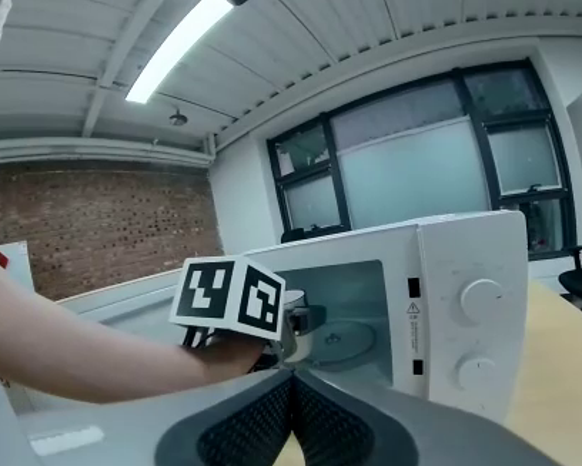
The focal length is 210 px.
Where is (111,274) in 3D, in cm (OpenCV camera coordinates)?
(-218.1, 42.3, 216.5)

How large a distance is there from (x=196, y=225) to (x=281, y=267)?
3.30m

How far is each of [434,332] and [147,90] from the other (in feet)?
7.79

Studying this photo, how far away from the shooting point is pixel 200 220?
332.0 centimetres

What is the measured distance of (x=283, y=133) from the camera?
310.0cm

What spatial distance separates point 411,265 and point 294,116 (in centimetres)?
296.6

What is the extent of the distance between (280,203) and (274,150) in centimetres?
80.3

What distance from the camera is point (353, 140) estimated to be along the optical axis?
253.5 centimetres

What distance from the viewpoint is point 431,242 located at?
0.17 m

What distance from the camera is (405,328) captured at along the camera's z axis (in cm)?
21.2

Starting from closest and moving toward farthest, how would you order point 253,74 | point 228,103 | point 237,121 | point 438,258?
point 438,258
point 253,74
point 228,103
point 237,121

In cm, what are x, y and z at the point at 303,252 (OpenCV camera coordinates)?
(1.5, 2.5, 27.5)

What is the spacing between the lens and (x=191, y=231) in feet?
10.40

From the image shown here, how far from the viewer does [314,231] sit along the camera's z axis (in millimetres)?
2796

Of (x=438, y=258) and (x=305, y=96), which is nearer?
(x=438, y=258)

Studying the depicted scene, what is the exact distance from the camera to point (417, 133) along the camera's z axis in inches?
83.17

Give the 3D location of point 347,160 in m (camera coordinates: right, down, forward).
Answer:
(0.679, -0.901, 2.589)

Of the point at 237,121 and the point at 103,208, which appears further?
the point at 237,121

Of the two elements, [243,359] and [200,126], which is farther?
[200,126]

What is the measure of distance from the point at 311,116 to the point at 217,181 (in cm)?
176.7

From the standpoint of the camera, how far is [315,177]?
2888 mm

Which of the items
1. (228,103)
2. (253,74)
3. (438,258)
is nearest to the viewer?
(438,258)

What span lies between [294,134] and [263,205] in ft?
3.63
